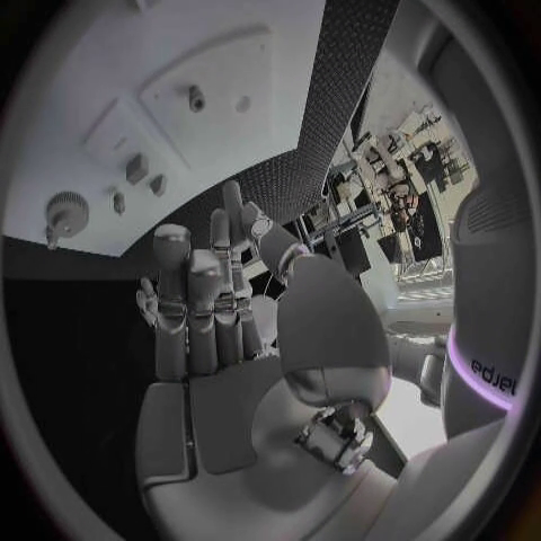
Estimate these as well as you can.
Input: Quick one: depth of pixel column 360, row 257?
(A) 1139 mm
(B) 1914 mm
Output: (A)
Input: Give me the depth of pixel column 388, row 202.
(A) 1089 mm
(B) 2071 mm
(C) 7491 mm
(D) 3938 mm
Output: (B)
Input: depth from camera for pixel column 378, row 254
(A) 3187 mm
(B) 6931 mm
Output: (A)
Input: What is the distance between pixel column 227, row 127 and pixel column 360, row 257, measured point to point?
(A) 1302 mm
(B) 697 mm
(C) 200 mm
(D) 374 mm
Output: (A)
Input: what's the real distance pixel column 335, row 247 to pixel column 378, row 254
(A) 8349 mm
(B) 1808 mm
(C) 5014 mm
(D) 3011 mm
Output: (D)
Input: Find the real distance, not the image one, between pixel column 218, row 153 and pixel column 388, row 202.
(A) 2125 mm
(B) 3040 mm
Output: (B)
